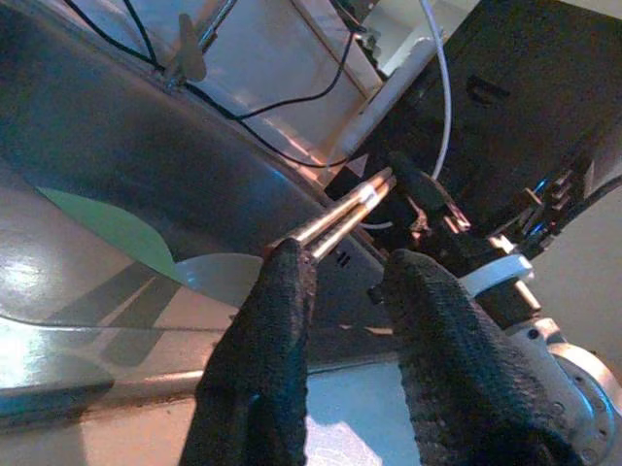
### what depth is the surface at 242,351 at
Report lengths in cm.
6.5 cm

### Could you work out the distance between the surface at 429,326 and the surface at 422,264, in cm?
1.9 cm

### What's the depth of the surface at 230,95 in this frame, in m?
0.620 m

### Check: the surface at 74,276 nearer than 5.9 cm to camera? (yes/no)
no

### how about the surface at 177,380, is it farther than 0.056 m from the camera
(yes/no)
yes

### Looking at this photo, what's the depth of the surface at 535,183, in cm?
55.2 cm

